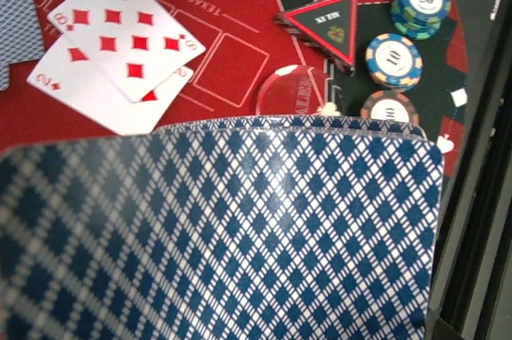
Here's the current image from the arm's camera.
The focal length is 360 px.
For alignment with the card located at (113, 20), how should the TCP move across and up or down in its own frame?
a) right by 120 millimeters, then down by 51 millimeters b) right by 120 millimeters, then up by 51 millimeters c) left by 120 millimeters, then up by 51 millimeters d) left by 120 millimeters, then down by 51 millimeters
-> c
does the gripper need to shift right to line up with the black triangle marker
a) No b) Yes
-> b
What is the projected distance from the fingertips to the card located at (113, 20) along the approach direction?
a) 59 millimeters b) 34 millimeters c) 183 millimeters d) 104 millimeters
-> c
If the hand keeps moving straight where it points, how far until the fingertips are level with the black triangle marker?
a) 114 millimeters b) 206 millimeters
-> b
